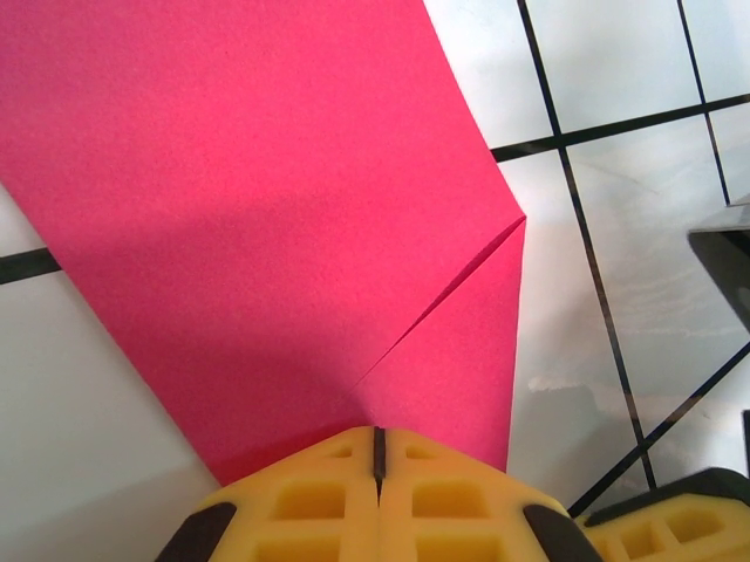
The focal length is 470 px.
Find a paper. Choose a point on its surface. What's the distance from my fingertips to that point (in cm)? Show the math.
Where the fingertips would meet: pixel (379, 452), depth ≈ 9.4 cm
Paper: pixel (259, 180), depth ≈ 9.0 cm
Forward = object depth - fingertip depth = 9.0 - 9.4 = -0.4 cm
Right of the fingertips ≈ -2.3 cm
Down from the fingertips ≈ -5.4 cm
Total distance = √(forward² + right² + down²) = √((-0.4)² + (-2.3)² + (-5.4)²) = 5.9 cm
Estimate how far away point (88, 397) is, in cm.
7.3
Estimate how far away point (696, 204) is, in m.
0.179
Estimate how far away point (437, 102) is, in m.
0.115
